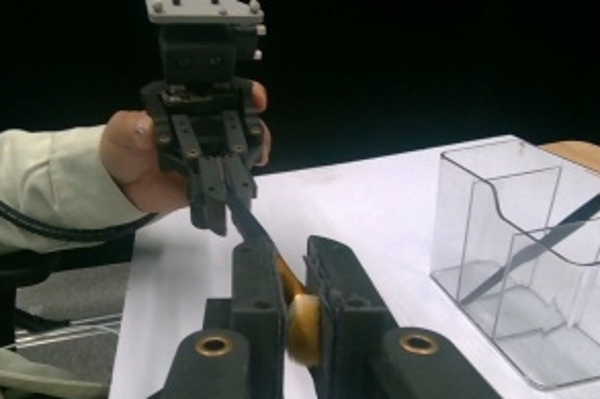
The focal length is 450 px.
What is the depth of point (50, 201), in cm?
36.8
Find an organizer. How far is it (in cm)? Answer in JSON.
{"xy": [564, 312], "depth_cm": 22.3}
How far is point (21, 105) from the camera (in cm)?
110.1
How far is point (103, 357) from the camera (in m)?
1.32
